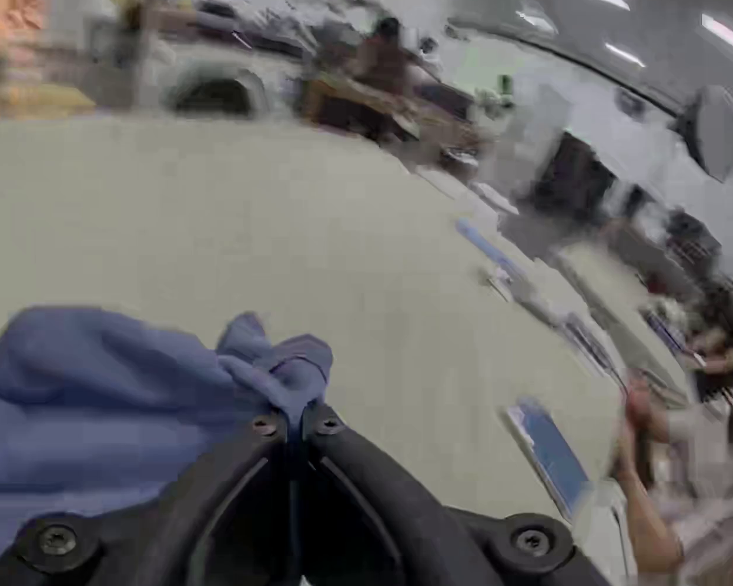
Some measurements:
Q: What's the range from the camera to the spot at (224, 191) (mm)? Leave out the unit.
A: 488
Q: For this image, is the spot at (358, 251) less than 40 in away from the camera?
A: Yes
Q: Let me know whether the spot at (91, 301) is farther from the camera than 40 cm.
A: No
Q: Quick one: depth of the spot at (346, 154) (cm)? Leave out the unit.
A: 99.9
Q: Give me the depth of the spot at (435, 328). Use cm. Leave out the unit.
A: 45.5
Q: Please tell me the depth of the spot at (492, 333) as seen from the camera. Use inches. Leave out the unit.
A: 20.3
